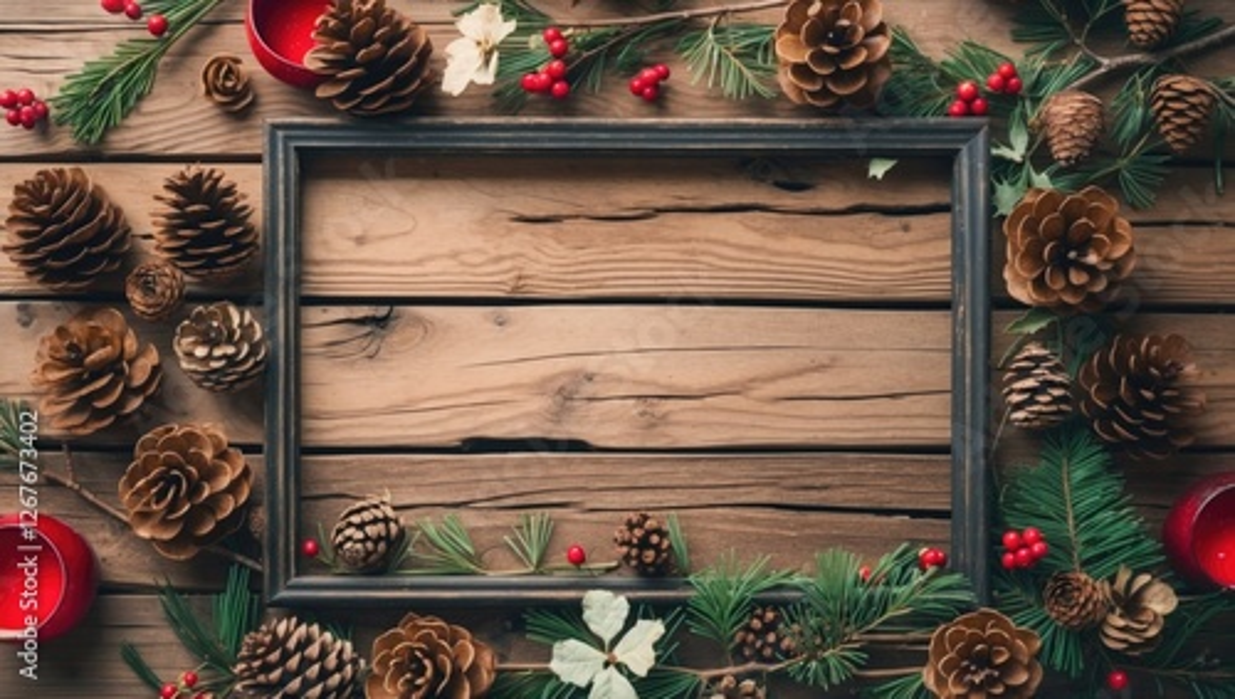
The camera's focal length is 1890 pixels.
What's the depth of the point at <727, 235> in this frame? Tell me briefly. The point at <727, 235> is at a depth of 90.4 centimetres.
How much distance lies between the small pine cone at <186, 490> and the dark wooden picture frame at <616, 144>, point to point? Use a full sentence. From the small pine cone at <186, 490> to the dark wooden picture frame at <616, 144> it is 25.6 centimetres.
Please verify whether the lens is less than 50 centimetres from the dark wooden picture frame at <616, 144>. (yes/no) no
